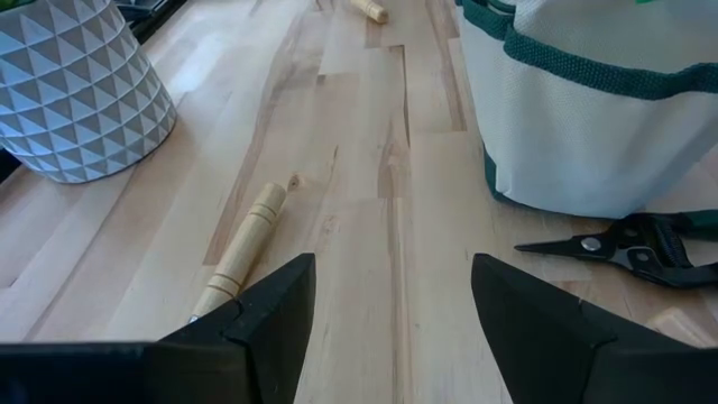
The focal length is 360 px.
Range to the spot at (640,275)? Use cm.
17.1 cm
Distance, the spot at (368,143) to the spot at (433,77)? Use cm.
10.1 cm
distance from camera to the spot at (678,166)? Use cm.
14.9 cm
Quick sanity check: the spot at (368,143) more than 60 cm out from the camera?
No
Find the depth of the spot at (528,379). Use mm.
77 mm
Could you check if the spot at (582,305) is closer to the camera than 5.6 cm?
No
